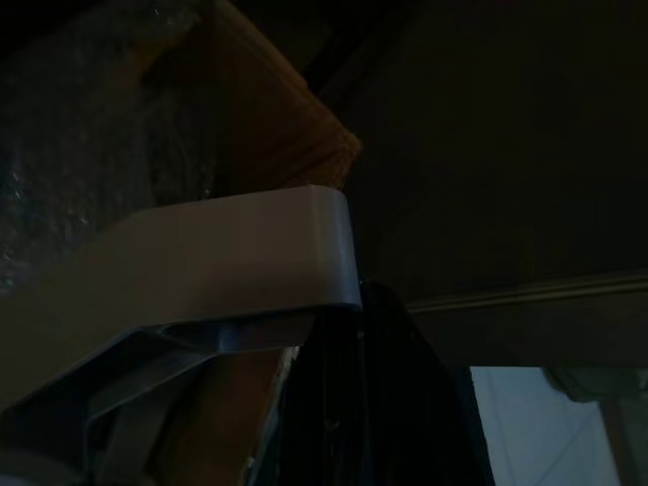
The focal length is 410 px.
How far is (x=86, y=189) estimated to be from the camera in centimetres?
19.2

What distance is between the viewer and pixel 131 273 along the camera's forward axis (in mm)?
107

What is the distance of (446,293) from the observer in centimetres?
32.5

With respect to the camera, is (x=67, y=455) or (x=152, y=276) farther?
(x=67, y=455)

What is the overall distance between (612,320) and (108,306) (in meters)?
0.261

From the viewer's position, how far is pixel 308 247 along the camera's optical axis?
0.300ft

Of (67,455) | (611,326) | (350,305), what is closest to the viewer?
(350,305)

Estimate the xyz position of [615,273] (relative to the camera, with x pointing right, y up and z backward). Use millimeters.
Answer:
(165, -21, -233)

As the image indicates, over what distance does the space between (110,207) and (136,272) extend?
10.4cm

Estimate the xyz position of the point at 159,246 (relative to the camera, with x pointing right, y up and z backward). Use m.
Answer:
(-0.043, -0.002, -0.106)

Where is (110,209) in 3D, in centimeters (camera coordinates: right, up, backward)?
(-10.1, 1.3, -19.3)

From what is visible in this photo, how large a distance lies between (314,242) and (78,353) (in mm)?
71

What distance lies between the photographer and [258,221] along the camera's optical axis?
98 millimetres

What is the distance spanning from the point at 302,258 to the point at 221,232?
0.023 metres

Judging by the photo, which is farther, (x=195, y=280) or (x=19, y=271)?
(x=19, y=271)

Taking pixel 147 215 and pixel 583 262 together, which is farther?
pixel 583 262

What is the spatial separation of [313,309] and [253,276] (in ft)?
0.051

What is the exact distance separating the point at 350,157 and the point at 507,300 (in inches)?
5.80

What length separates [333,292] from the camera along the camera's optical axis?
8.6 cm

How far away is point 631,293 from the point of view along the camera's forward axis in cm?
22.9

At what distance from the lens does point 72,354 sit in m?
0.108

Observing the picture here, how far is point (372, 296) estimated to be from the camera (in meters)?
0.088

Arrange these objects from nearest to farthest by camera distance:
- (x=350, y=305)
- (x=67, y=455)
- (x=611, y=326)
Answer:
(x=350, y=305), (x=67, y=455), (x=611, y=326)
